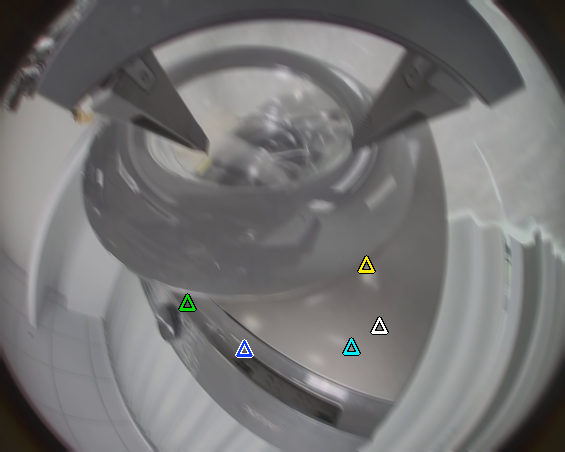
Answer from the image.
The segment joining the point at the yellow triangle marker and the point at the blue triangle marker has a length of 16.5 cm.
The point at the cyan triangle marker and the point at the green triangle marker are 22.2 cm apart.
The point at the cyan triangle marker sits 11.5 cm from the camera.
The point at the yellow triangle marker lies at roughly 15.1 cm from the camera.
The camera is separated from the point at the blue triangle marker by 14.0 cm.
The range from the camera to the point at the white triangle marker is 11.6 cm.
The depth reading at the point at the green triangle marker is 19.1 cm.
